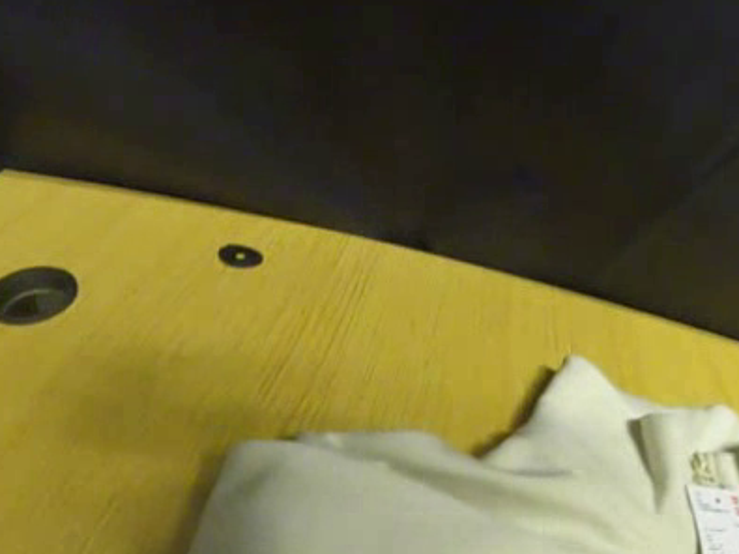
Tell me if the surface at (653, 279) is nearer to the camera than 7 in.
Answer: No
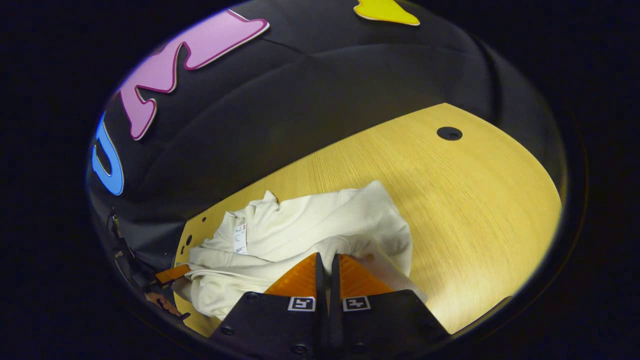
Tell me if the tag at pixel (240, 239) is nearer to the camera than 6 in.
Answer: No
